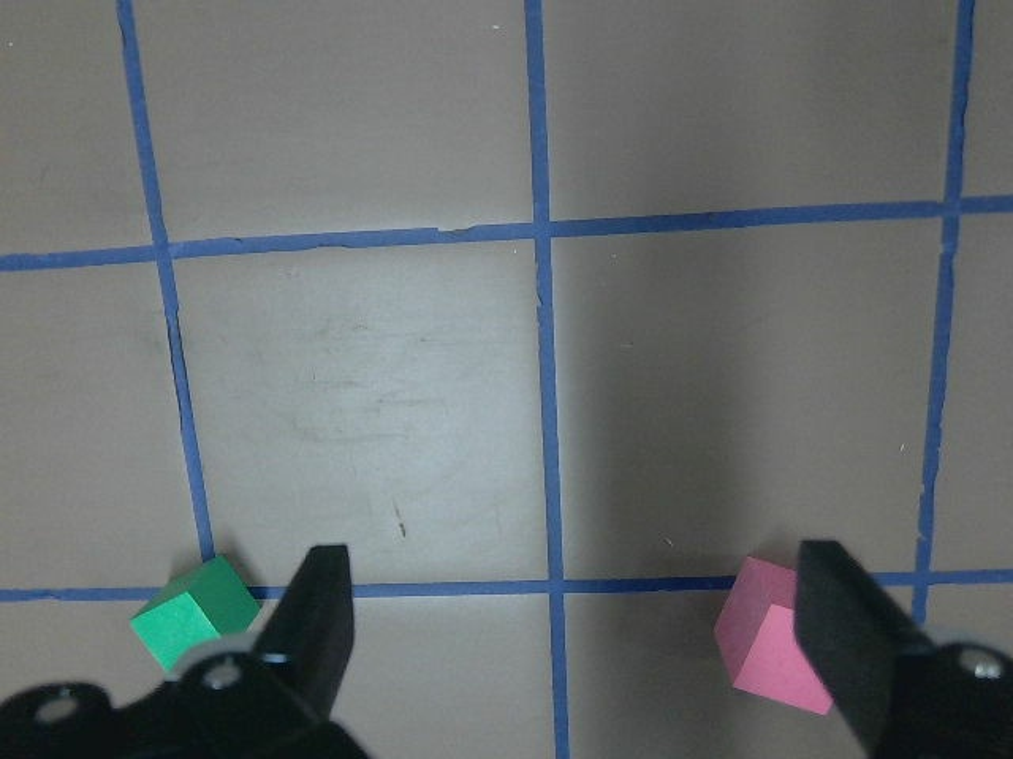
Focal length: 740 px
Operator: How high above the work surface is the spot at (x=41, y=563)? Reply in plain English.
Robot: Relative to the work surface, the height of the spot at (x=41, y=563) is 0.0 cm.
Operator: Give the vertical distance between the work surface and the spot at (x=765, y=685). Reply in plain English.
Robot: The spot at (x=765, y=685) is 6.1 cm above the work surface.
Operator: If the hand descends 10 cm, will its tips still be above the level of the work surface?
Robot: Yep
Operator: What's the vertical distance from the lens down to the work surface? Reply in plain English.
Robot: The lens's height over the work surface is 45.4 cm.
